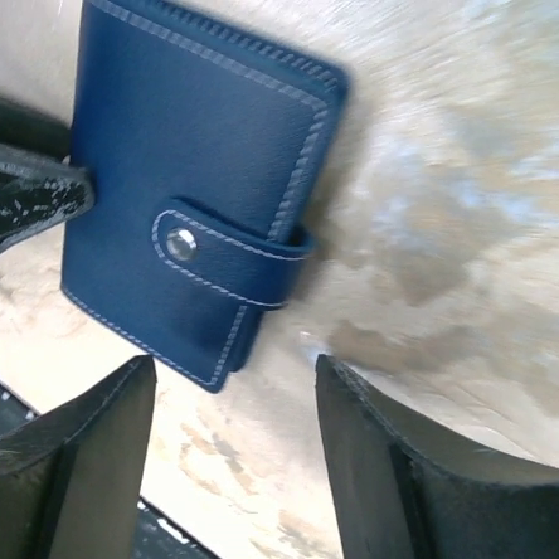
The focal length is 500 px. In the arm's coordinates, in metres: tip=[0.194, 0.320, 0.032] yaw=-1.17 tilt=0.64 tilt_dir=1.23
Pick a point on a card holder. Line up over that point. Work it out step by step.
Card holder: at (204, 129)
Where the gripper would land: (244, 356)
Error right in the picture ~ -0.009 m
Error up in the picture ~ 0.067 m
Picture right, in the arm's axes = (cos(yaw), sin(yaw)) = (cos(-1.17), sin(-1.17)) = (0.390, -0.921)
Picture up, in the arm's axes = (-sin(yaw), cos(yaw)) = (0.921, 0.390)
Move = error right * picture right + error up * picture up = -0.009 * (0.390, -0.921) + 0.067 * (0.921, 0.390) = (0.058, 0.034) m
Goal = tip + move = (0.194, 0.320) + (0.058, 0.034) = (0.252, 0.354) m
Distance to move = sqrt(0.058**2 + 0.034**2) = 0.067 m
Lined up already (within 0.02 m)? 0.067 >= 0.02, so no
